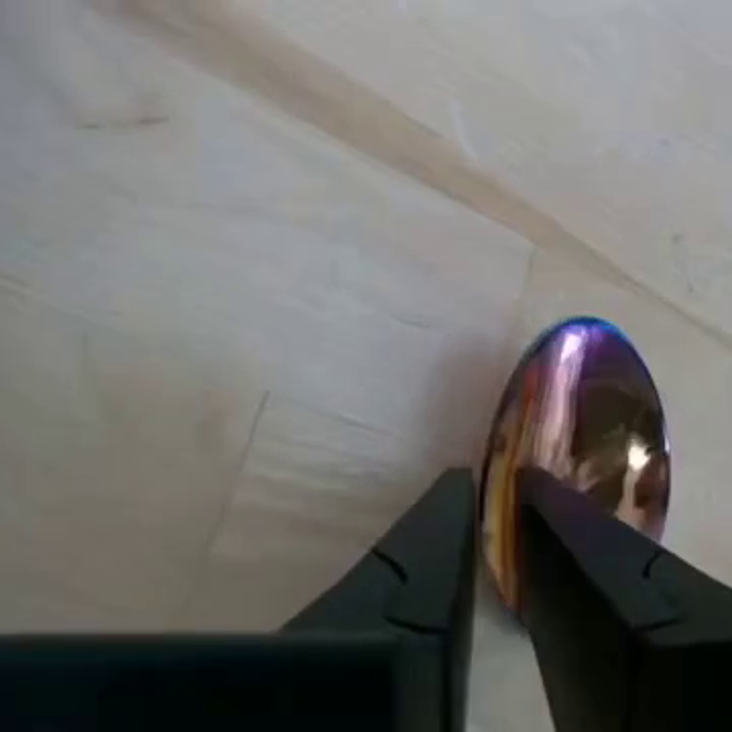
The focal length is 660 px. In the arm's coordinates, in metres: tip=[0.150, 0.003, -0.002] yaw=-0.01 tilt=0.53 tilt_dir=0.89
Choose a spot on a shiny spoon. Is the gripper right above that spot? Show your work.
Shiny spoon: pixel (582, 423)
Going straight down, the gripper lands at: (455, 479)
Gap right in the picture ≈ 0.018 m
Gap up in the picture ≈ 0.011 m
Picture right, in the arm's axes = (cos(yaw), sin(yaw)) = (cos(-0.01), sin(-0.01)) = (1.000, -0.010)
Picture up, in the arm's axes = (-sin(yaw), cos(yaw)) = (0.010, 1.000)
Move = gap right × picture right + gap up × picture up = 0.018 × (1.000, -0.010) + 0.011 × (0.010, 1.000) = (0.018, 0.011) m
New position = tip + move = (0.150, 0.003) + (0.018, 0.011) = (0.168, 0.014) m
Length of the move = √(0.018² + 0.011²) = 0.021 m
Lined up (within 0.02 m)? 0.021 ≥ 0.02, so no
